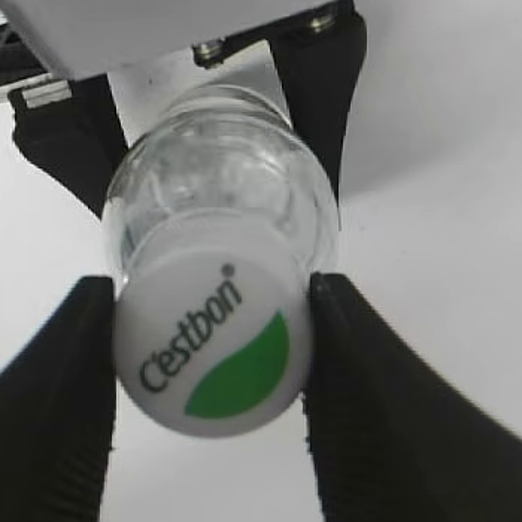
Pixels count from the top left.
To line the hand up with the white cap, how far left or right, and how far up or down? No need to be exact.
0 mm to the left and 13 mm up
how much to nudge the hand left or right for the bottle
No need to be exact.
1 mm to the right
